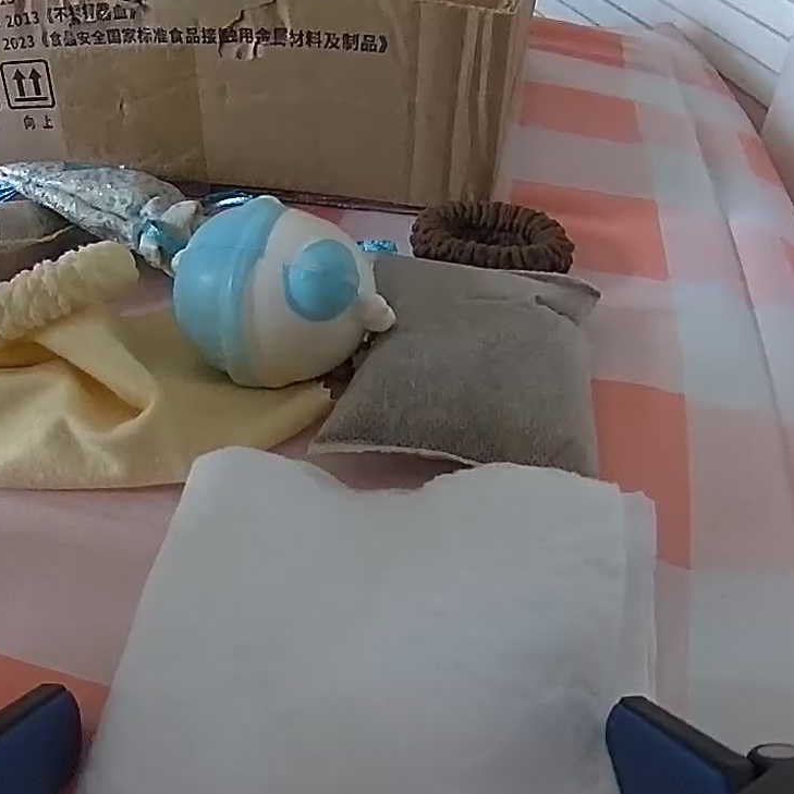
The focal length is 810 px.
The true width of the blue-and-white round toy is 4.8 centimeters.
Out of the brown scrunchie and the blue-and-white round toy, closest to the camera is the blue-and-white round toy.
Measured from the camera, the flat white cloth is 15.2 centimeters away.
